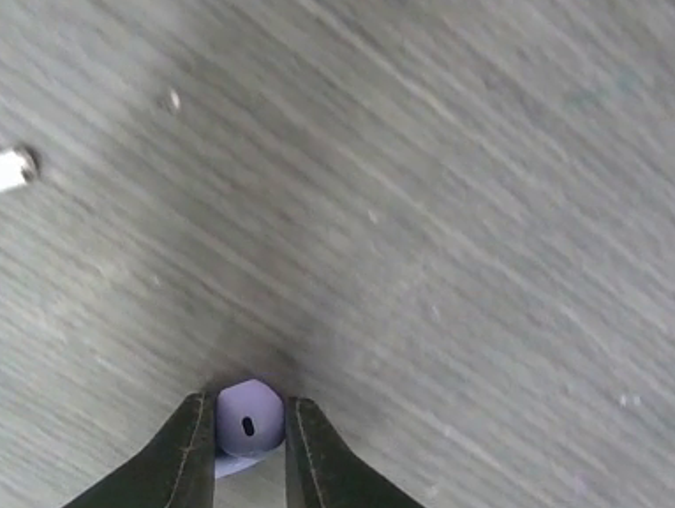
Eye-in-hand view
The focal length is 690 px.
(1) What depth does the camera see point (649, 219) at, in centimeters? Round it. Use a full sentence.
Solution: Point (649, 219) appears at a camera distance of 15 cm.
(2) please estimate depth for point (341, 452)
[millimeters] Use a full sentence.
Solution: From the viewpoint of this photo, point (341, 452) is 105 mm away.
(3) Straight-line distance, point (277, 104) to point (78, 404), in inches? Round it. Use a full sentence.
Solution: Between point (277, 104) and point (78, 404), the distance is 3 in.
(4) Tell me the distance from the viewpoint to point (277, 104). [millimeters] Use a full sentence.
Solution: Along the camera's viewing axis, point (277, 104) is 133 mm out.
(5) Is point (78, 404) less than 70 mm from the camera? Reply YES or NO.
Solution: NO
